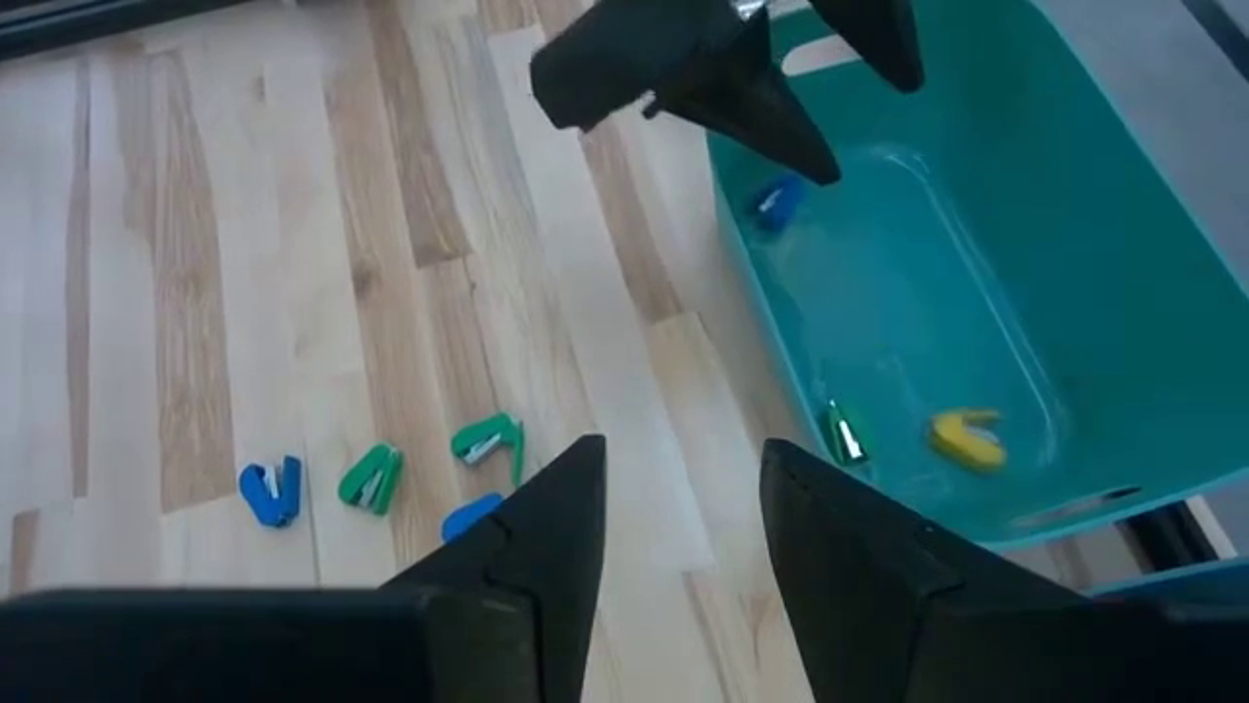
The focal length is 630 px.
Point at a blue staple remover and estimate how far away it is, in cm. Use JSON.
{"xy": [270, 487], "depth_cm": 36.6}
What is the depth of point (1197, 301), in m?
0.285
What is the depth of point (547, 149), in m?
0.453
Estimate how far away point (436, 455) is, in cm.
38.1
